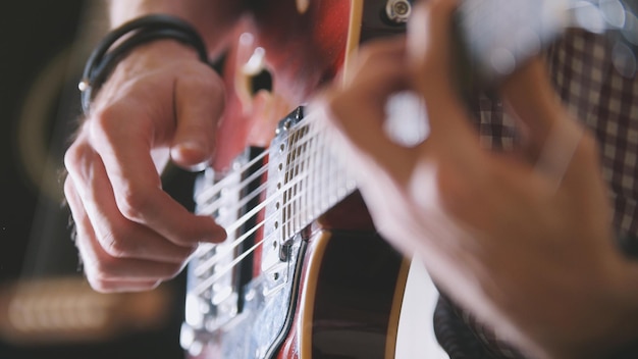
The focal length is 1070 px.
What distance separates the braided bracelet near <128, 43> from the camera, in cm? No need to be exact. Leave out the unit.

59

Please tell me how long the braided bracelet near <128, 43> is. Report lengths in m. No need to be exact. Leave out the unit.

0.07

